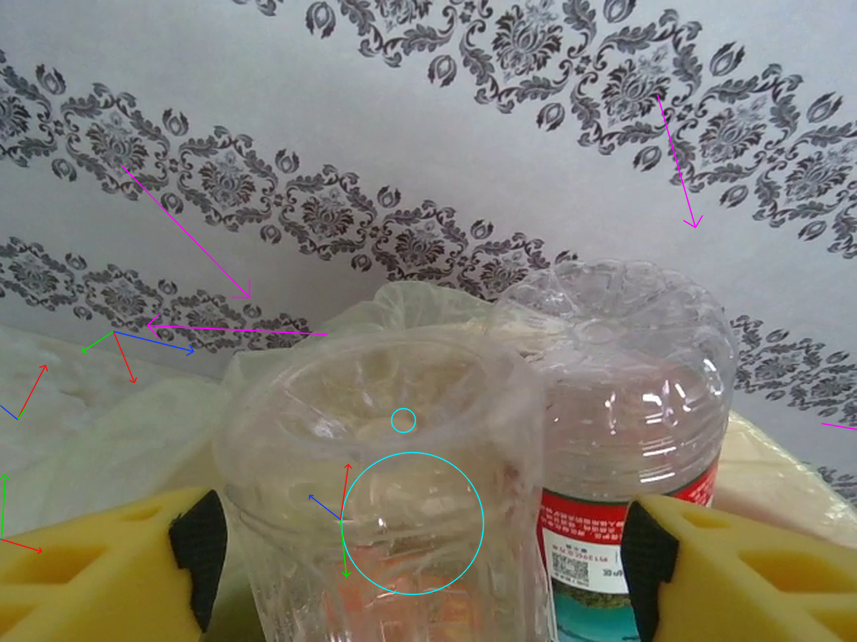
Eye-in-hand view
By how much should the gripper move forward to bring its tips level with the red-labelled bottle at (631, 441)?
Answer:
28 mm
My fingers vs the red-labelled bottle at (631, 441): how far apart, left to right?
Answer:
Right by 48 mm
